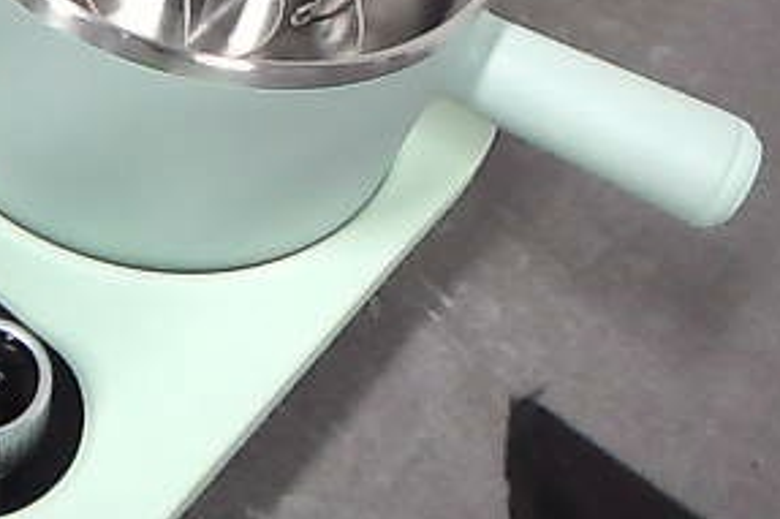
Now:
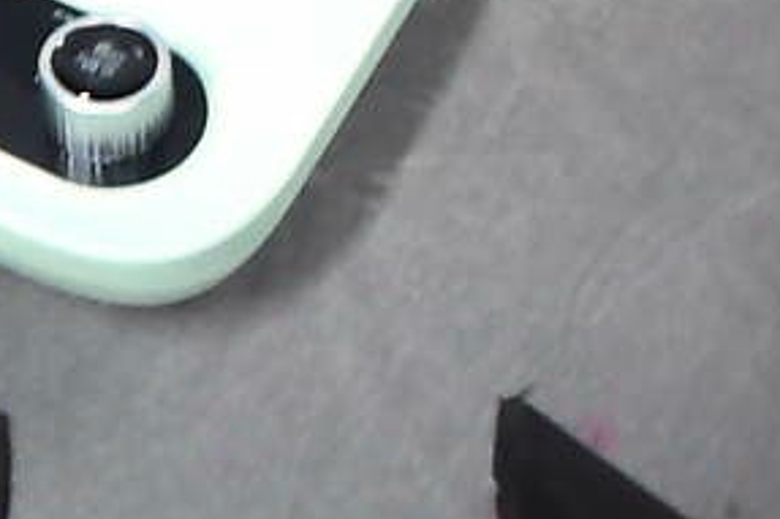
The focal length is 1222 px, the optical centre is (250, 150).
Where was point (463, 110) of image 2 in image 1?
[360, 450]
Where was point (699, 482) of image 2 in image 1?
out of view
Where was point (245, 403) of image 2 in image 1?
out of view
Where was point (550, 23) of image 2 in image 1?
[472, 369]
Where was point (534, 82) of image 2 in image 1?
[439, 435]
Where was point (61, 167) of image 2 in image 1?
out of view
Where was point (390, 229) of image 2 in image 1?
out of view
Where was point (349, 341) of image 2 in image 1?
out of view
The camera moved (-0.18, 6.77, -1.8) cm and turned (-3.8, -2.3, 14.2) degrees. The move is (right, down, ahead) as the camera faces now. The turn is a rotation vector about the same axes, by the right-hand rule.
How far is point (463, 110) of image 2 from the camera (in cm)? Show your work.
Match in image 1: (360, 450)
Lens distortion: small
Corrected for the turn = (360, 450) rotated by (3.8, 2.3, -14.2) degrees = (467, 326)
Shift in y = 326 - 110 = 216 px
Pixels from centre = 326 - 150 = 176 px
Depth = (focal length * move down - pixels from centre * move ahead) / shift = (1222 * 6.77 - 176 * (-1.8)) / 216 = (8272.94 - (-316.8)) / 216 = 8589.74 / 216 = 39.8 cm
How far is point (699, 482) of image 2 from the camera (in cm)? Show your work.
Match in image 1: out of view, so can't triangulate
Estimated depth: about 32.6 cm
